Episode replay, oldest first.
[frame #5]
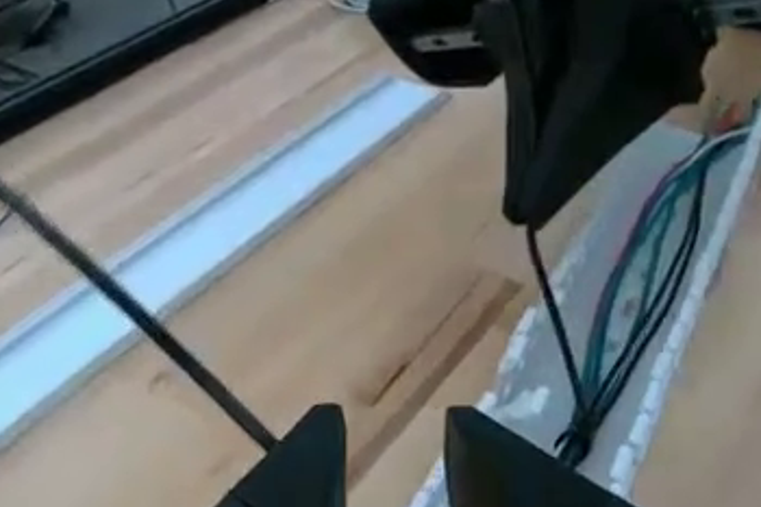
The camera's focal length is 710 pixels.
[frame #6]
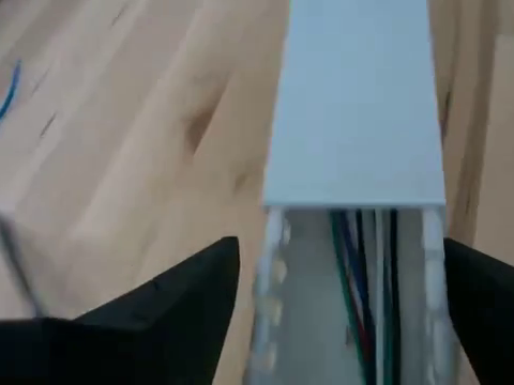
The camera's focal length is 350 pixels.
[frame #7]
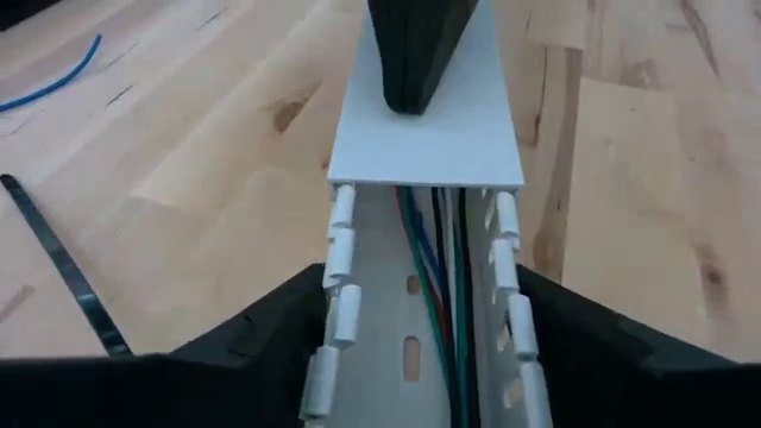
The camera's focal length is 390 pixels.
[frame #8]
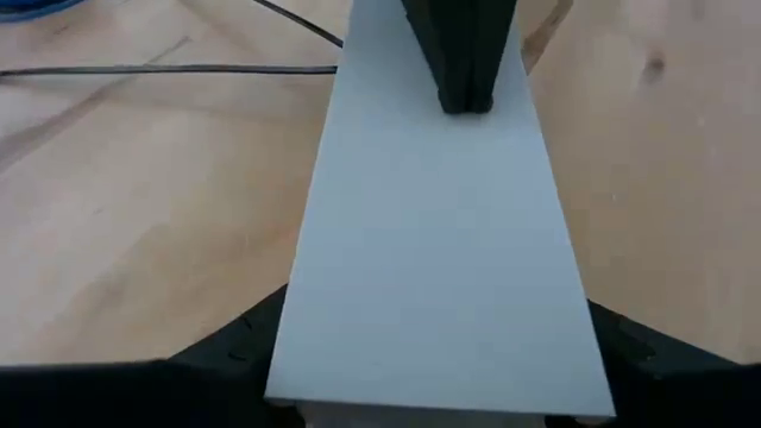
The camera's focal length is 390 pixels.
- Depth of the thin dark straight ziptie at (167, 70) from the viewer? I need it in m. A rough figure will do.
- roughly 0.18 m
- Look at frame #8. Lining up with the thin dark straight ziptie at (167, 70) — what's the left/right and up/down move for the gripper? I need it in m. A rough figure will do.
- 0.11 m to the left, then 0.06 m up
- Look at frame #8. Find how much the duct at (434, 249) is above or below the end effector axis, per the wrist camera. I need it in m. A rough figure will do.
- 0.02 m up
